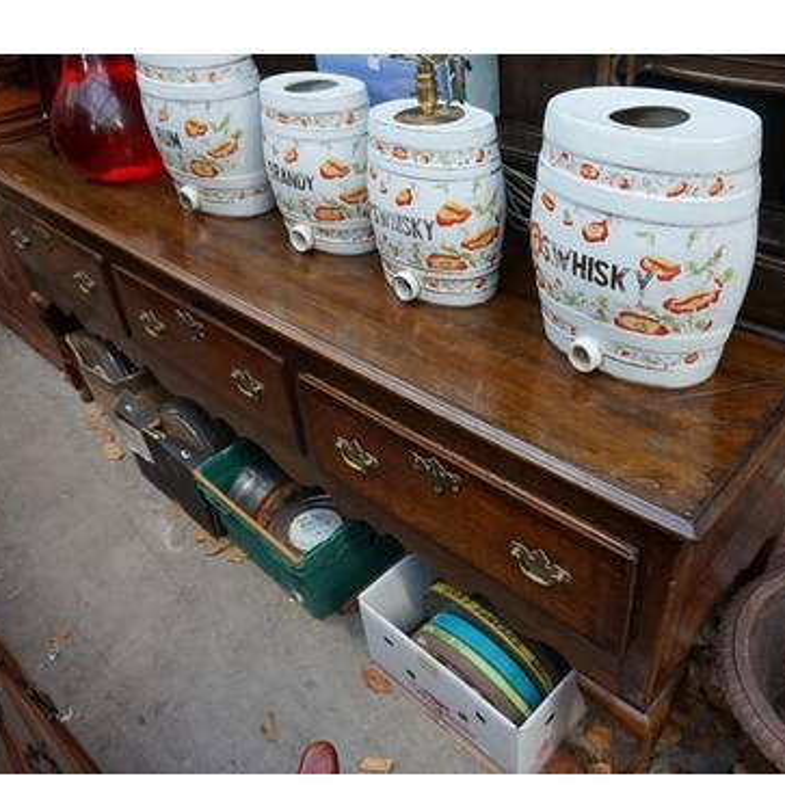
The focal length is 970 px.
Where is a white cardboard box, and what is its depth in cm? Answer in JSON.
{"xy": [448, 686], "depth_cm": 142.0}
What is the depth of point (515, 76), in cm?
128.6
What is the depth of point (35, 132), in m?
1.929
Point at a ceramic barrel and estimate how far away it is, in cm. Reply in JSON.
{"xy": [645, 230], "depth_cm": 98.5}
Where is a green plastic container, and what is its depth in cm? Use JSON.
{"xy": [316, 563], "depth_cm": 160.4}
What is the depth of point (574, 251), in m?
1.035
